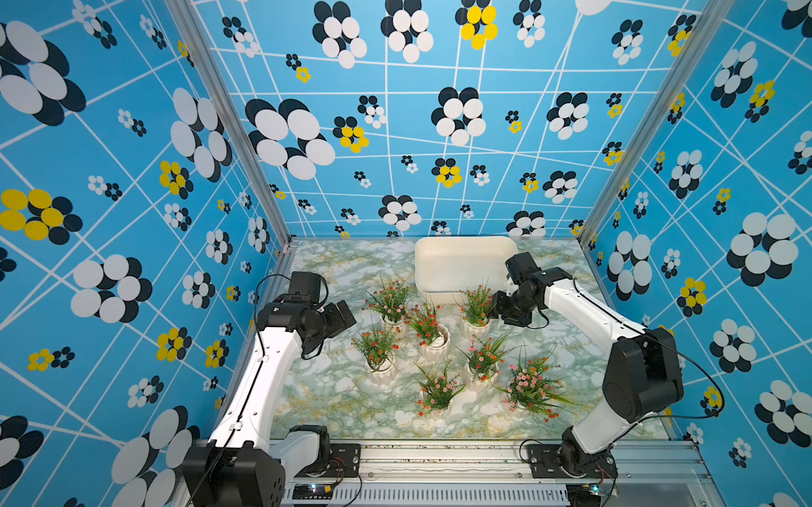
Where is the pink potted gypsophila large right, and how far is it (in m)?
(532, 387), 0.717 m
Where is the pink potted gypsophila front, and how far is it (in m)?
(438, 389), 0.737 m
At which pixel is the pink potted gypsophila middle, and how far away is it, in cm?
(482, 369), 78.8 cm
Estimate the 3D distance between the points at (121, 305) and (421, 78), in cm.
84.6
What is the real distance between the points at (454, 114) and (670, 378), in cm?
79.4
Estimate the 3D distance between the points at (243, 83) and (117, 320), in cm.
64.8
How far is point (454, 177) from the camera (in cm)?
106.2
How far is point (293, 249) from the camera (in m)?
1.217
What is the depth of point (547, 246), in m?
1.202
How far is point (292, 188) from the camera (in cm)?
109.1
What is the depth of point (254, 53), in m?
0.780
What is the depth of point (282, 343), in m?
0.494
